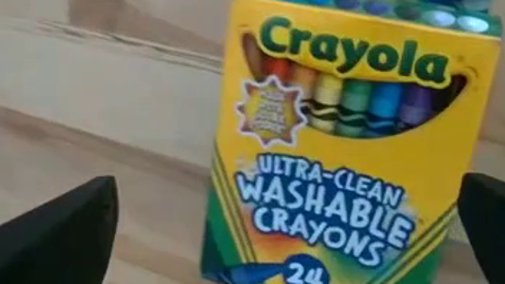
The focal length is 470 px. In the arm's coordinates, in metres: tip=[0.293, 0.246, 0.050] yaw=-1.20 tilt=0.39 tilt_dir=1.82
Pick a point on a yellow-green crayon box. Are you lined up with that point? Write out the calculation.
Yellow-green crayon box: pixel (359, 68)
Spot straight below the gripper: (327, 150)
Gap right in the picture ≈ 0.008 m
Gap up in the picture ≈ 0.025 m
Picture right, in the arm's axes = (cos(yaw), sin(yaw)) = (cos(-1.20), sin(-1.20)) = (0.362, -0.932)
Picture up, in the arm's axes = (-sin(yaw), cos(yaw)) = (0.932, 0.362)
Move = gap right × picture right + gap up × picture up = 0.008 × (0.362, -0.932) + 0.025 × (0.932, 0.362) = (0.026, 0.002) m
Goal = tip + move = (0.293, 0.246) + (0.026, 0.002) = (0.319, 0.248) m
Length of the move = √(0.026² + 0.002²) = 0.026 m
Lined up (within 0.02 m)? 0.026 ≥ 0.02, so no
